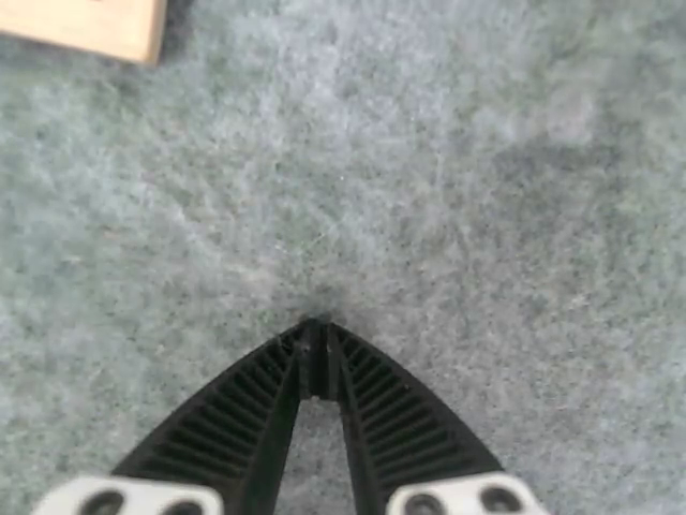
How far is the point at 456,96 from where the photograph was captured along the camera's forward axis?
0.109 metres

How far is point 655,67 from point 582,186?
3.1 centimetres

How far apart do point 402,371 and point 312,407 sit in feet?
0.102

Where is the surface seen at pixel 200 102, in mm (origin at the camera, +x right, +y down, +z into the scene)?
(-33, -33, 104)

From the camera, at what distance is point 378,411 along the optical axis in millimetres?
94

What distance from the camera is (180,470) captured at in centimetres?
7.8

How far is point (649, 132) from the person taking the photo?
11.4 cm

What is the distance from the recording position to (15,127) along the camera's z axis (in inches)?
3.99

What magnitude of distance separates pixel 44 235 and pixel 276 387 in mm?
62

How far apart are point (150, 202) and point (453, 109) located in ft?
0.233

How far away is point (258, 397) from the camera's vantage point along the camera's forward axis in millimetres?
98

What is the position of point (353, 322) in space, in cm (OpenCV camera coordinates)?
(0.0, 1.6, 11.9)

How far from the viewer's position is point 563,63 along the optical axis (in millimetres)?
109

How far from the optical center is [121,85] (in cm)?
10.2

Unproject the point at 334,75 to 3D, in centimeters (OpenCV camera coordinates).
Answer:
(-0.4, -4.0, 10.6)

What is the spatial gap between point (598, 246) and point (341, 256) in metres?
0.064

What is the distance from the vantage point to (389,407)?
0.094m

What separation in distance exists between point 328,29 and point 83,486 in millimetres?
95
